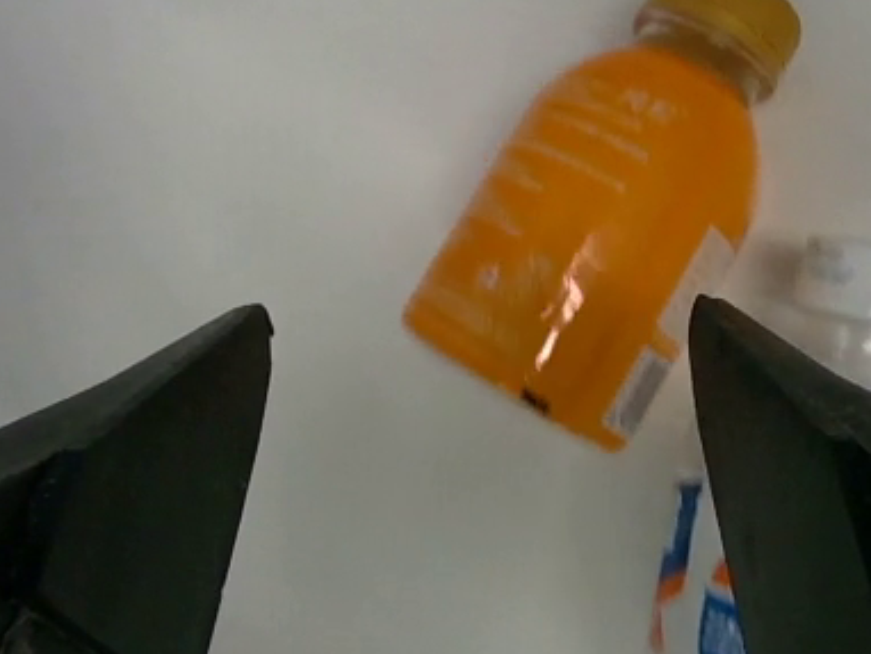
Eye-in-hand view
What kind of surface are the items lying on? A plain, whitish flat surface
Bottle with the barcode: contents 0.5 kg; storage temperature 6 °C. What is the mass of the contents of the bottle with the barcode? The contents have a mass of 0.5 kg.
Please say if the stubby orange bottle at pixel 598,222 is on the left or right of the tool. right
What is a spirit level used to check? A spirit level is used to check whether a surface is perfectly horizontal or vertical.
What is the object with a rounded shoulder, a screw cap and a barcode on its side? A bottle
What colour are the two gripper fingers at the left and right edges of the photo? The gripper fingers are black.
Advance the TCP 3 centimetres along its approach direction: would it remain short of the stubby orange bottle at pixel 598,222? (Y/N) Y
